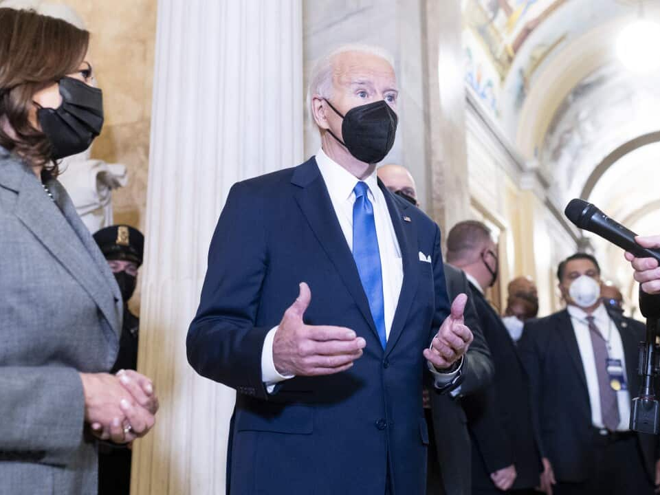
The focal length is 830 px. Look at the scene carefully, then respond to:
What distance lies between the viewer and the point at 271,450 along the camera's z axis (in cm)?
222

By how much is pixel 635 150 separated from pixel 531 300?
14939mm

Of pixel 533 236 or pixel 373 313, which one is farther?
pixel 533 236

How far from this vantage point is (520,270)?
47.8 ft

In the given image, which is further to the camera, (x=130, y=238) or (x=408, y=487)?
(x=130, y=238)

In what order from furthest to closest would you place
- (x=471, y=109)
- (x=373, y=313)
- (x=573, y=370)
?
(x=471, y=109) > (x=573, y=370) > (x=373, y=313)

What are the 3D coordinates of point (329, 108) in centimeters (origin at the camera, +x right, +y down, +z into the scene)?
(0, -46, 277)

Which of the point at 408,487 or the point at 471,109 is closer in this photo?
the point at 408,487

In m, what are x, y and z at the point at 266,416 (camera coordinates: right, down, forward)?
(-0.17, 0.46, 2.27)

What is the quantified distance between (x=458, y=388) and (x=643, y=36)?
14.3 meters

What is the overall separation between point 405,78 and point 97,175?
1921 millimetres

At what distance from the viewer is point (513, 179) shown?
1505 centimetres

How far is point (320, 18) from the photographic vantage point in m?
5.02

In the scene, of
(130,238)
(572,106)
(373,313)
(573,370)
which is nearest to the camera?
(373,313)

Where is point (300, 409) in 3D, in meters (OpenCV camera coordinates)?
(-0.08, 0.44, 2.26)

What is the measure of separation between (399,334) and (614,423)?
325cm

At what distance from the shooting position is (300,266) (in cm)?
240

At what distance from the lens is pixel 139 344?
12.1ft

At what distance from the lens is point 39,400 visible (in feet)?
5.78

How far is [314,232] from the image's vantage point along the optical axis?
2451 mm

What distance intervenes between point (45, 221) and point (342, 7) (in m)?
3.42

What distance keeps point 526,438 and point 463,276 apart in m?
1.32

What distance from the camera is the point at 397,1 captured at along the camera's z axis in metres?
4.92
